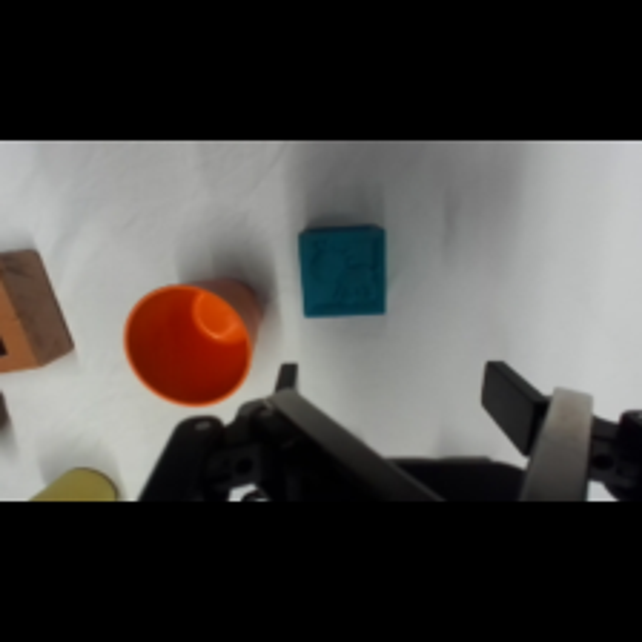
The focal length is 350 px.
position of the orange cup wrt camera, x right, y down, z forward, units cm?
-10.1, 1.5, 26.0
